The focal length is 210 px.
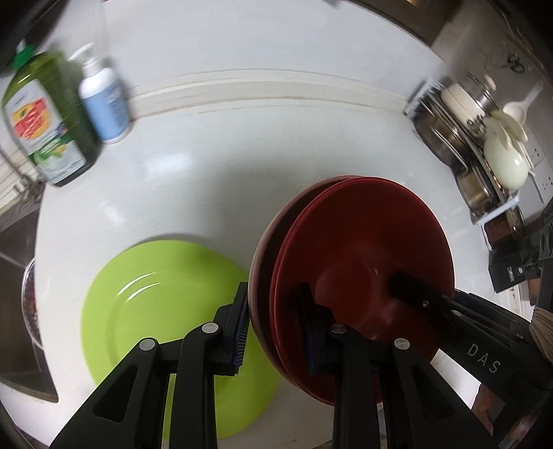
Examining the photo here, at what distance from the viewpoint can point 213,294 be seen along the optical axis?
201 mm

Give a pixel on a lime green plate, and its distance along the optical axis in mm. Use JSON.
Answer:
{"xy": [166, 311], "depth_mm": 189}

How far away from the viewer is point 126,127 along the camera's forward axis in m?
0.254

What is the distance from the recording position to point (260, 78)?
0.313 meters

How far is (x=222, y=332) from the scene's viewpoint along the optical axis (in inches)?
2.98

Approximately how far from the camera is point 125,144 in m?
0.261

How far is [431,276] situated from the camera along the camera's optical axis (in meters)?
0.113

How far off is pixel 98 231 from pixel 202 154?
0.597 ft

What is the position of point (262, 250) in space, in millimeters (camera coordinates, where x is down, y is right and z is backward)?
(7, -5, -91)

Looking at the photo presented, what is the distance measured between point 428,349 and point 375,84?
21.98 inches

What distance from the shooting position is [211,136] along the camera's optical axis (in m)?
0.294

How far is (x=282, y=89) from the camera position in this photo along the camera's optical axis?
0.347m

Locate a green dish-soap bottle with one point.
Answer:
(48, 117)

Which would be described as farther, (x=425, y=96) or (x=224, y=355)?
(x=425, y=96)

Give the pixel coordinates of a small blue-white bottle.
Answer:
(104,100)

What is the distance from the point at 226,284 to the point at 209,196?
0.116 meters

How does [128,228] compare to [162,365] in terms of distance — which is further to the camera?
[128,228]

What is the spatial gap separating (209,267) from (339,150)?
0.286 meters

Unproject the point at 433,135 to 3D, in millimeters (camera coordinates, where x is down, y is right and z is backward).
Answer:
(-270, 434, -412)
